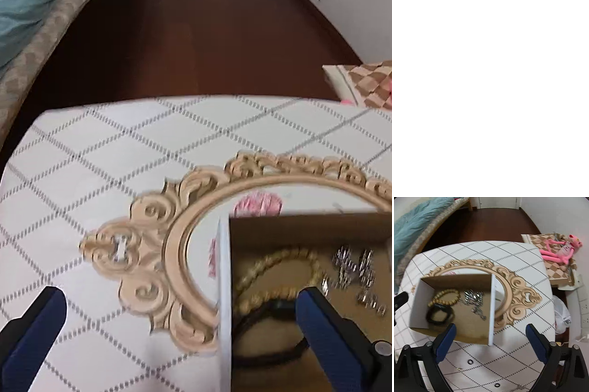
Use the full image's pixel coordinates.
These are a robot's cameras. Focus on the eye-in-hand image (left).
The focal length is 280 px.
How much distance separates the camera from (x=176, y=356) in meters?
0.192

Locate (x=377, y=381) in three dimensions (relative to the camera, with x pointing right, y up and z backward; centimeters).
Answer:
(4.9, -4.8, -5.1)

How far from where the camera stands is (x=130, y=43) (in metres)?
1.170

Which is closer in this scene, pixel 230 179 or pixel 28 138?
pixel 230 179

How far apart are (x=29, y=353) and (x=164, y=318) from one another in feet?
0.491

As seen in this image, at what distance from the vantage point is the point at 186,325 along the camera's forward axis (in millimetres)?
205

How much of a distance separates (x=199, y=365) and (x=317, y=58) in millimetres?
1344

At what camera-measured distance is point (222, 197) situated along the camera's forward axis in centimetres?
25.9

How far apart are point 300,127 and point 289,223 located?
0.524ft

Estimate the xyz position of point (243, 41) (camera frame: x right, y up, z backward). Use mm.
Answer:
(231, 727, -1168)

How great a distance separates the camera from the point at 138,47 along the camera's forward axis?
114.6 centimetres

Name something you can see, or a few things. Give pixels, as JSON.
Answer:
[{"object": "bead bracelet", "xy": [274, 267]}]

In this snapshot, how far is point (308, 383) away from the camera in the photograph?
0.171 meters

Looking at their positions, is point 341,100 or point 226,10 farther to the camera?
point 226,10

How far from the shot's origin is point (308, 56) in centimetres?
112.9

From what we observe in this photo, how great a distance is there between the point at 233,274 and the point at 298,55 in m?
1.240

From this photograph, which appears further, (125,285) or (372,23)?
(372,23)

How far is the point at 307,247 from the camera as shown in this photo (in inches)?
8.83
